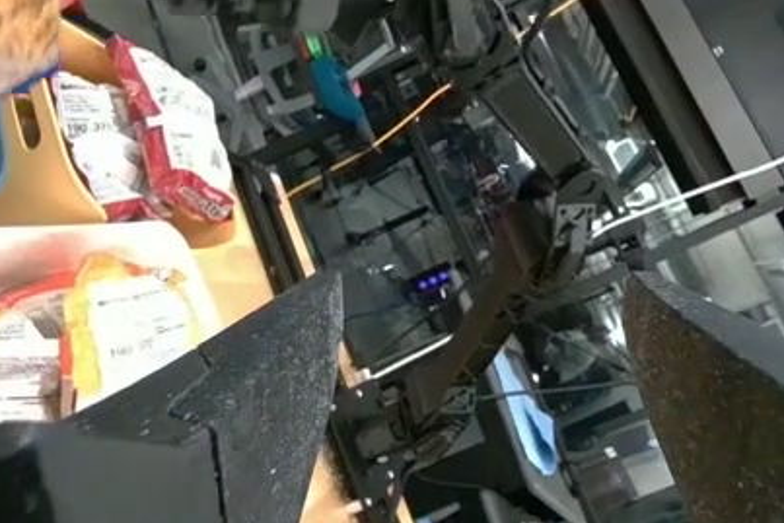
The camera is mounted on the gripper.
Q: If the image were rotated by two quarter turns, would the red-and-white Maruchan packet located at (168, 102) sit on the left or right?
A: right
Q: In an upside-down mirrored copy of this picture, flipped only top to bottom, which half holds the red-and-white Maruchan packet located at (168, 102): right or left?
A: left
